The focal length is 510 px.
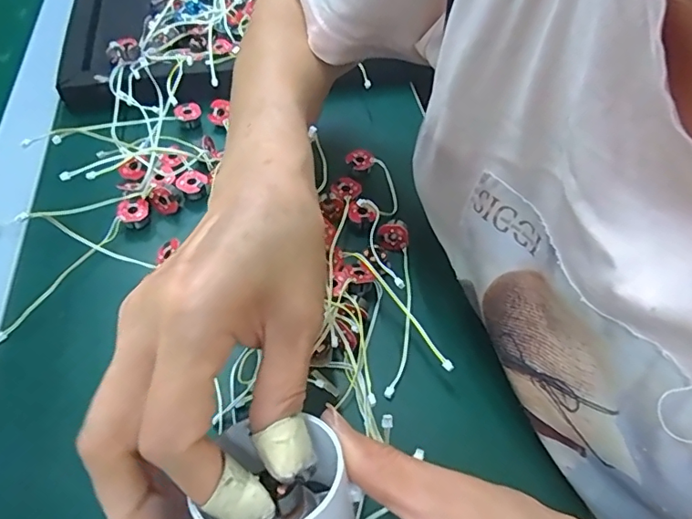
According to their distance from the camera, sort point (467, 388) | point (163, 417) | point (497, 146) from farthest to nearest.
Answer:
1. point (467, 388)
2. point (497, 146)
3. point (163, 417)

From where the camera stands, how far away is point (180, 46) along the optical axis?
0.44 metres

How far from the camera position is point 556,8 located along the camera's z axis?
18.1 cm

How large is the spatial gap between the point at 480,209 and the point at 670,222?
83 mm

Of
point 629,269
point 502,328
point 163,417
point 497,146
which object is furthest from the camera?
point 502,328

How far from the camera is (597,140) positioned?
16.8 centimetres

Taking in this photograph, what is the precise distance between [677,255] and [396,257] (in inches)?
7.42

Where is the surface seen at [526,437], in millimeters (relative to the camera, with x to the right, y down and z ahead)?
(92, 90, 259)

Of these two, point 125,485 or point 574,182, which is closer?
point 125,485

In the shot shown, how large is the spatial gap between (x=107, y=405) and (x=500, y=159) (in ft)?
0.58

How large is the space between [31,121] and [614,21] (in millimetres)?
417

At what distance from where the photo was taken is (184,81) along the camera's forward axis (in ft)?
1.33

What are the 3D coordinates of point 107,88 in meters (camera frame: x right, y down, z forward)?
(-0.187, -0.133, 0.398)

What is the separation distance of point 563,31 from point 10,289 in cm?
32.2

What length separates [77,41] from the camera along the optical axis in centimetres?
42.7

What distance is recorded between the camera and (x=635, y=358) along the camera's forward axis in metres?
0.18

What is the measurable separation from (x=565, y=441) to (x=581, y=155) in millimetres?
131

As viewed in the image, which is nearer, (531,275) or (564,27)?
(564,27)

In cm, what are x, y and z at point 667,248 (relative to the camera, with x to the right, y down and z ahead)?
(10.1, -0.3, 16.0)

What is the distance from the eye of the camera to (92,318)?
305mm

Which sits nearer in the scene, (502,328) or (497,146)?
(497,146)

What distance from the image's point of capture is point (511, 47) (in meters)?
0.20

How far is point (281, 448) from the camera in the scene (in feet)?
0.53
